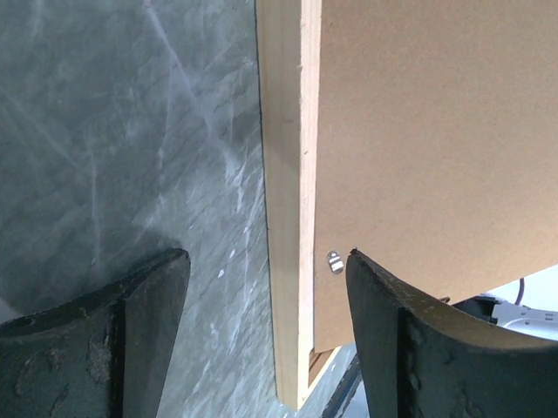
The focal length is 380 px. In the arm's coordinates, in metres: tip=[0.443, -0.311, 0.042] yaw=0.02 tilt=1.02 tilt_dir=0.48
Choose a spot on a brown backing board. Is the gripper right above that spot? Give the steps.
Brown backing board: at (484, 102)
Going straight down, the gripper lands at: (211, 233)
Offset right in the picture ~ 0.158 m
Offset up in the picture ~ 0.039 m
Picture right, in the arm's axes = (cos(yaw), sin(yaw)) = (cos(0.02), sin(0.02)) = (1.000, 0.020)
Picture up, in the arm's axes = (-sin(yaw), cos(yaw)) = (-0.020, 1.000)
Move = offset right * picture right + offset up * picture up = 0.158 * (1.000, 0.020) + 0.039 * (-0.020, 1.000) = (0.157, 0.042) m
New position = tip + move = (0.443, -0.311) + (0.157, 0.042) = (0.600, -0.269) m
Length of the move = sqrt(0.157**2 + 0.042**2) = 0.163 m
Lined up (within 0.02 m)? 0.163 >= 0.02, so no
